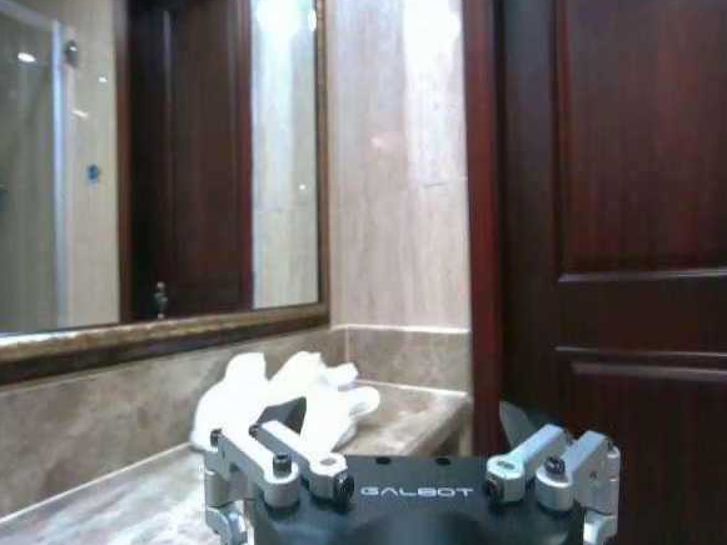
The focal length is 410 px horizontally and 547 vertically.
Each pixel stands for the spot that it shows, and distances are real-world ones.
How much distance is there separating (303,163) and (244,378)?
2.103 feet

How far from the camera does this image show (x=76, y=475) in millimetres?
597

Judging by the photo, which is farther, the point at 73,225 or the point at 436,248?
the point at 73,225

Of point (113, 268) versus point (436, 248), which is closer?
point (436, 248)

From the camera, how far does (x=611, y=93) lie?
949 millimetres

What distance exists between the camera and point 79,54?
76.55 inches

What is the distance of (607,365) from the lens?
3.133 ft

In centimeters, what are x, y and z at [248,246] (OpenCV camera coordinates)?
(-38.2, -6.6, 137.9)

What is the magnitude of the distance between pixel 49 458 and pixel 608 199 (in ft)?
3.717

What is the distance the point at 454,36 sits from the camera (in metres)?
1.063

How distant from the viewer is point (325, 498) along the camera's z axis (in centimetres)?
12.1

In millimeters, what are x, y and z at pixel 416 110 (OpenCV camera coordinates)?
(145, -335, 1115)

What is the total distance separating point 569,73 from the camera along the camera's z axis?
3.259ft

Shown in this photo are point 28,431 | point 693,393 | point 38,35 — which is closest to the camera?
point 28,431

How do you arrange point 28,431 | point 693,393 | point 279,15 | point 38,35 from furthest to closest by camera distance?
1. point 38,35
2. point 279,15
3. point 693,393
4. point 28,431

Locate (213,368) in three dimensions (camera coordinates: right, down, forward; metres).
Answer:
(-0.289, 0.138, 0.800)

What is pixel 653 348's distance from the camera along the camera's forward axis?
35.68 inches

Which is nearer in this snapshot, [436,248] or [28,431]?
[28,431]

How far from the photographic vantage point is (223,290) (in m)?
1.560

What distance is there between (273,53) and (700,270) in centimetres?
126.8

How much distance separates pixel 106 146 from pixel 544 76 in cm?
177.7

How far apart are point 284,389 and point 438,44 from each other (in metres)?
0.790

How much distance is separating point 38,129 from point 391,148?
6.412 ft
